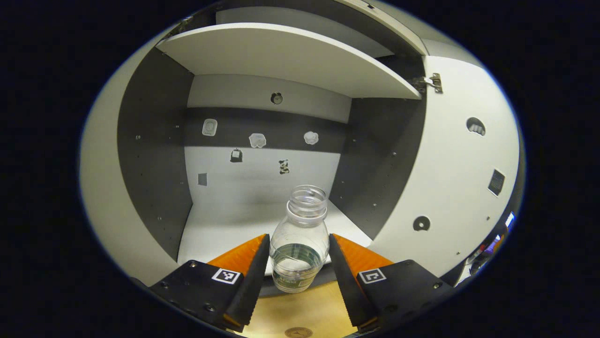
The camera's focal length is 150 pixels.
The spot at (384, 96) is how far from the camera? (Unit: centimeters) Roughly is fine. 31
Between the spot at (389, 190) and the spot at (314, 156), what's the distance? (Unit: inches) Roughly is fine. 10
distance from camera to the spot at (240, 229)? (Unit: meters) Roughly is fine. 0.32
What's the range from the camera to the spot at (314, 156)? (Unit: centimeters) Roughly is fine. 48
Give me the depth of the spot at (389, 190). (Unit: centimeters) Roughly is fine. 31
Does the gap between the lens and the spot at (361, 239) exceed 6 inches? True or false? true
